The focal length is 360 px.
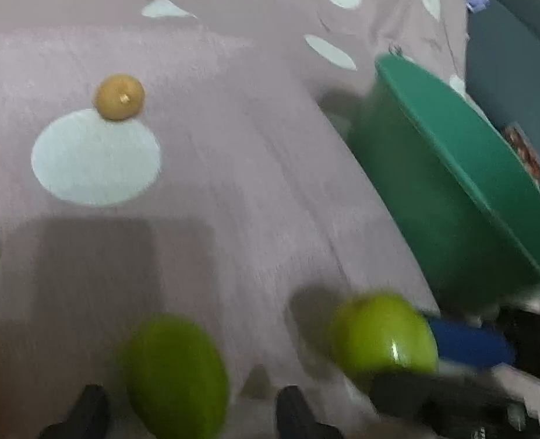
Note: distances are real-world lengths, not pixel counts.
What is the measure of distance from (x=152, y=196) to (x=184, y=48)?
4.92 inches

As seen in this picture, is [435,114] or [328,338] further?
[435,114]

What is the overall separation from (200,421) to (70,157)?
141 mm

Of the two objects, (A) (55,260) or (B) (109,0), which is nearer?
(A) (55,260)

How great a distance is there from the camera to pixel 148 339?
3.86 inches

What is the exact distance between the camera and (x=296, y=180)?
0.19 meters

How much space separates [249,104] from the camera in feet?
0.71

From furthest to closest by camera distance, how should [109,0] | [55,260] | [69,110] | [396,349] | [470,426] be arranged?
[109,0] → [69,110] → [55,260] → [396,349] → [470,426]

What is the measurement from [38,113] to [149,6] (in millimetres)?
178

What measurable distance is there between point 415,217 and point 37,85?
222 millimetres

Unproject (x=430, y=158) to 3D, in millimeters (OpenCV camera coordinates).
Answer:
(78, -32, 162)

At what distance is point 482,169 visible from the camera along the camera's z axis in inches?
12.01

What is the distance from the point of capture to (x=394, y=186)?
18.8 centimetres

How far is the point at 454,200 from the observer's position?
158 mm

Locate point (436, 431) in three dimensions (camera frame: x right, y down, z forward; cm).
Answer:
(5.4, 5.9, 8.7)

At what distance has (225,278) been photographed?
0.504 feet

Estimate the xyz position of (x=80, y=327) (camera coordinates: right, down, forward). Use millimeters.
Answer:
(-71, 39, 116)

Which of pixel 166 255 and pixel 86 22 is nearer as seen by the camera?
pixel 166 255

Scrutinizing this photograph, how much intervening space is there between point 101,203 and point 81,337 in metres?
0.07

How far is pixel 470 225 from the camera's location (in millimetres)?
156

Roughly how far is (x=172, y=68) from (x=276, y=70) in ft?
0.23

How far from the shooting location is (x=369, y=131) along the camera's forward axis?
20.5 cm

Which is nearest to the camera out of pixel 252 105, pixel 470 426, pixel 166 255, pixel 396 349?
pixel 470 426
